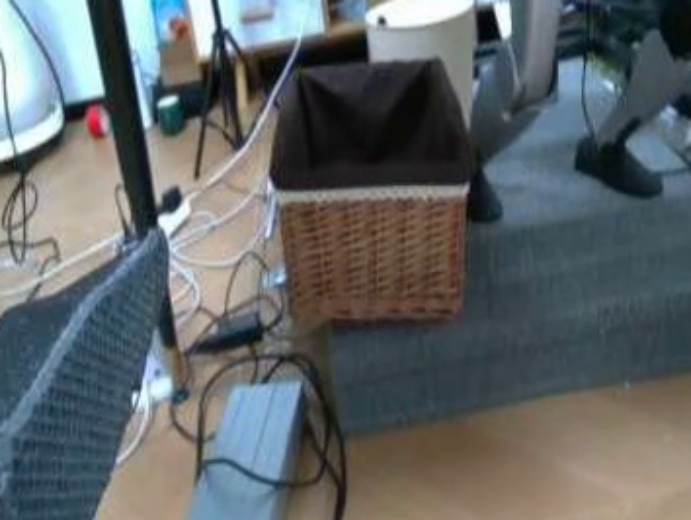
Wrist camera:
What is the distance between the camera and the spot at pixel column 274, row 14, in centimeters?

224.2 centimeters

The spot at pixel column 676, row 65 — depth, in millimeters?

1068 millimeters

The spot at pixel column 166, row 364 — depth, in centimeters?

119.9 centimeters

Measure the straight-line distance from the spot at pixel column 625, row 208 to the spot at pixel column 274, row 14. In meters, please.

1.434 meters

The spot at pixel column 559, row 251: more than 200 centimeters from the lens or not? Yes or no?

No

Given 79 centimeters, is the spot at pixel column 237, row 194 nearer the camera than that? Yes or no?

No

